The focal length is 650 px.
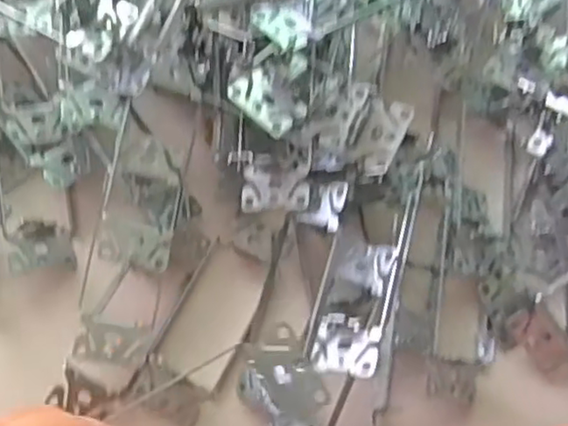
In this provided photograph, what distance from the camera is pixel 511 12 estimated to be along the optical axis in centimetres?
37.8

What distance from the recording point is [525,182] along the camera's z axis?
357 mm

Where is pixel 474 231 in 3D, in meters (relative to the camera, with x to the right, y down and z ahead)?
(0.092, 0.009, 0.337)

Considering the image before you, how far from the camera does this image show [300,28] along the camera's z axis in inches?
12.28

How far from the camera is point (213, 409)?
31.1 cm

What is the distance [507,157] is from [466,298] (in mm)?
81

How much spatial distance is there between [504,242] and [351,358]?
0.111m

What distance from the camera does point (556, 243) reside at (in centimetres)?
34.8

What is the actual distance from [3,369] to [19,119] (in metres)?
0.126

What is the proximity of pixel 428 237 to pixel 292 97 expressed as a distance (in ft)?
0.340

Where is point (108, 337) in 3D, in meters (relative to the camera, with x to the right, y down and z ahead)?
(-0.080, 0.056, 0.288)

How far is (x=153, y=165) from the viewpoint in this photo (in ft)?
0.997

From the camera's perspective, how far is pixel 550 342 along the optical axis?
1.091ft

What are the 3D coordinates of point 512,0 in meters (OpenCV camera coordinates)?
(0.123, -0.117, 0.380)

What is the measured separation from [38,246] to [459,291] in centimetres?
20.9

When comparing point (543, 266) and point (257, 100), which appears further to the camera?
point (543, 266)

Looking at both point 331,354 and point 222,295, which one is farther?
point 222,295

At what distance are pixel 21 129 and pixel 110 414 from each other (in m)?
0.147

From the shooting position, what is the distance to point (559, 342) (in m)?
0.333

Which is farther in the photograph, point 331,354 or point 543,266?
point 543,266

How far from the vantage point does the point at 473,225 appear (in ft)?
1.105
